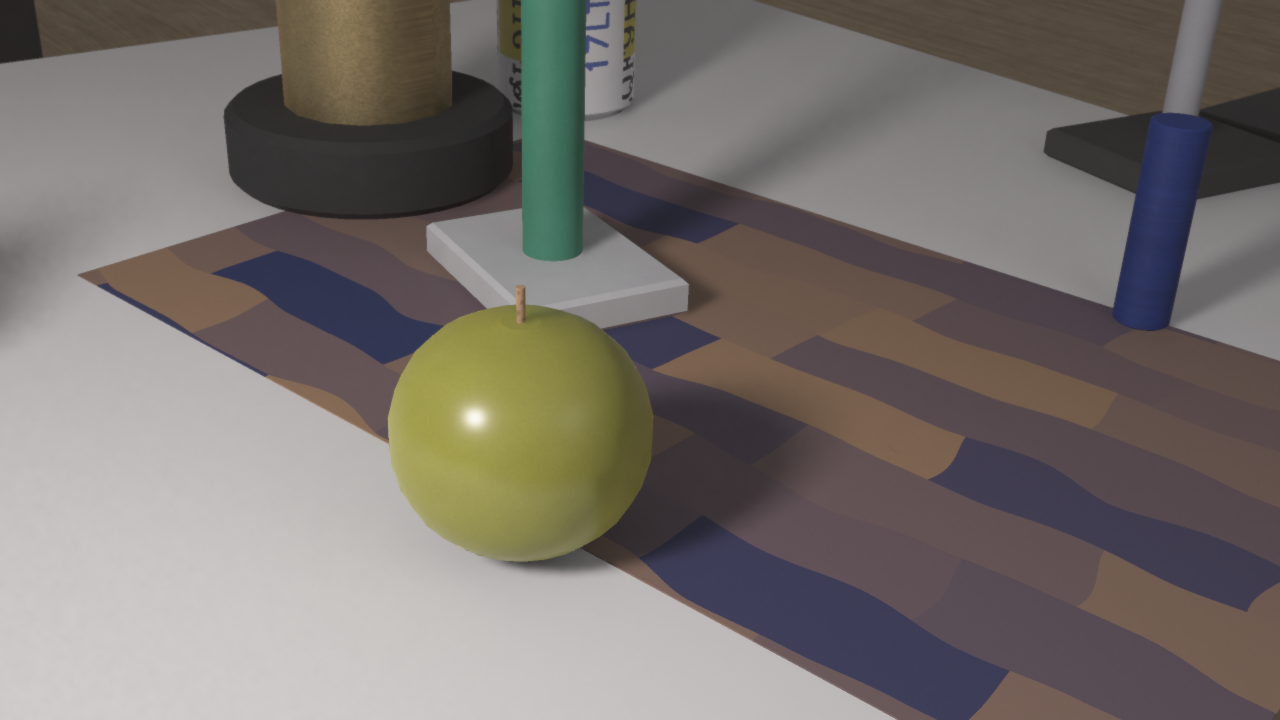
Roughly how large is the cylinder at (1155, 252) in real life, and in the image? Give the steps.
Actual span ≈ 8.2 cm
Edge pixels: (1140, 329), (1183, 114)
Span in the image = √((1183 - 1140)² + (329 - 114)²) = 219 px
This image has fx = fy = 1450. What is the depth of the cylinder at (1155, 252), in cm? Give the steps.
Distance = focal length × actual span / span in the image = 1450 × 8.2 / 219 = 54.3 cm
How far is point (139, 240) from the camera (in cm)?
60.2
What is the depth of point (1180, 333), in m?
0.553
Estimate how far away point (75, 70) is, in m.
0.819
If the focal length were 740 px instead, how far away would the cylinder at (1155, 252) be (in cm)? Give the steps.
Distance = focal length × actual span / span in the image = 740 × 8.2 / 219 = 27.7 cm
